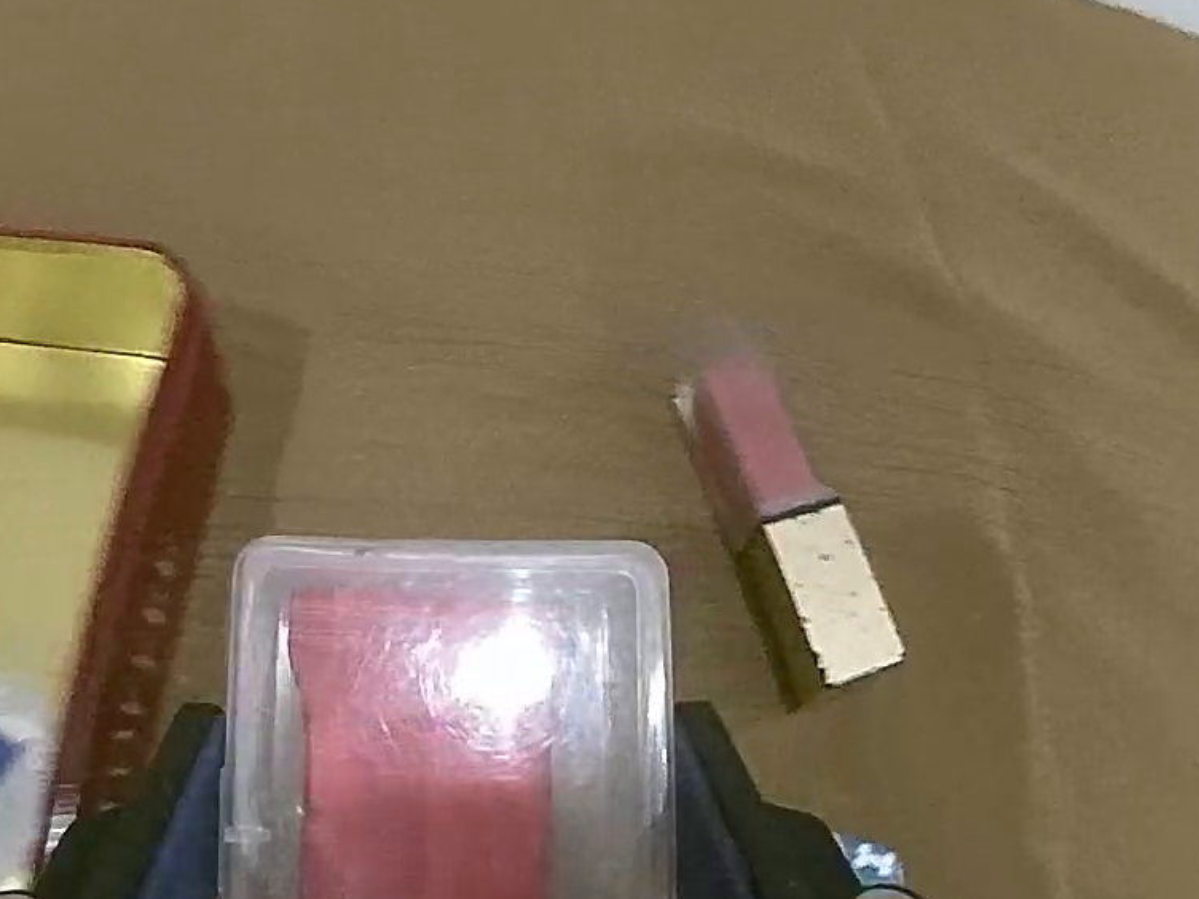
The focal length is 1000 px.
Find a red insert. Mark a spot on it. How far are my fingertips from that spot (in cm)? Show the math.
Where the fingertips would meet: pixel (457, 726), depth ≈ 13.1 cm
Red insert: pixel (423, 891), depth ≈ 10.0 cm
Forward = object depth − fingertip depth = 10.0 − 13.1 = -3.1 cm
Right of the fingertips ≈ -0.4 cm
Down from the fingertips ≈ 1.1 cm
Total distance = √(forward² + right² + down²) = √((-3.1)² + (-0.4)² + 1.1²) = 3.3 cm
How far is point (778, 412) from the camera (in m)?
0.203
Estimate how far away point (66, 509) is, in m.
0.207
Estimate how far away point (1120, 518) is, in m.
0.211
